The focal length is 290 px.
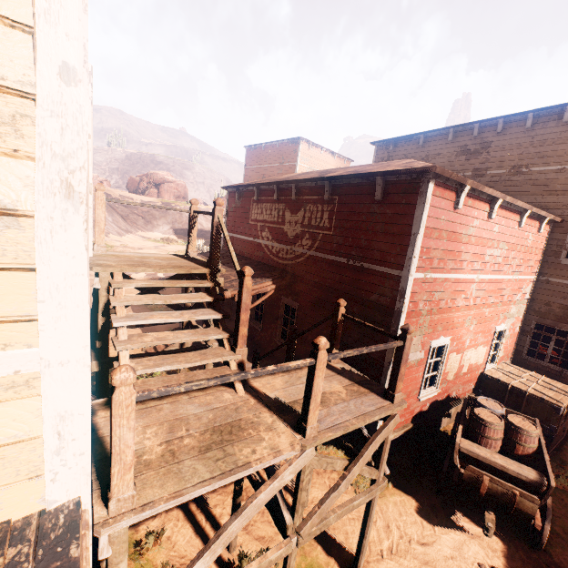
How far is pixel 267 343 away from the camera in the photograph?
11.0 m

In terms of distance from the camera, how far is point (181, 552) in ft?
16.5

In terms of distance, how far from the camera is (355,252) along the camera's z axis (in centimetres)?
735

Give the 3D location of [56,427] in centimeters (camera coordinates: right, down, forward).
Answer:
(-104, 66, 135)

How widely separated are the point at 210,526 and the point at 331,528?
2.36 metres

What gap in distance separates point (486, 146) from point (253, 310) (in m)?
12.1

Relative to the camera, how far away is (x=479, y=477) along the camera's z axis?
18.4 ft

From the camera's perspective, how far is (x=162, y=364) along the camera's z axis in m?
3.68

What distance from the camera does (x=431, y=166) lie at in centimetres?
547

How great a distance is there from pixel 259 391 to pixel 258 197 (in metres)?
8.79

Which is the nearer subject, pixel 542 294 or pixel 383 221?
pixel 383 221

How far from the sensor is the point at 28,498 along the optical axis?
1374mm

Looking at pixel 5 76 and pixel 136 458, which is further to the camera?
pixel 136 458

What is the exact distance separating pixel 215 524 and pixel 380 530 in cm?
326

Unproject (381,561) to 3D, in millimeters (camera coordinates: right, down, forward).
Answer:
(1781, 5036, 5268)

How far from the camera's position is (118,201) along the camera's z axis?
5.24 metres

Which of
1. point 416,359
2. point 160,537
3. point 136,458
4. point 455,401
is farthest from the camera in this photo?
point 455,401

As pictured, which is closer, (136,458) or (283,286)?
(136,458)

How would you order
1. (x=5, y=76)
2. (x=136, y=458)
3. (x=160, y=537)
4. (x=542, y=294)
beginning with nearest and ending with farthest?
(x=5, y=76) → (x=136, y=458) → (x=160, y=537) → (x=542, y=294)

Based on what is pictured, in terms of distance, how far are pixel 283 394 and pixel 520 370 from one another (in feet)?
34.2

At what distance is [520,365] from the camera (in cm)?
1148

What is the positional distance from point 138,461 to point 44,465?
1.62 metres

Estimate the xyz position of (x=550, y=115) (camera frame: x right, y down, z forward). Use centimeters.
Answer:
(984, -625, 1069)
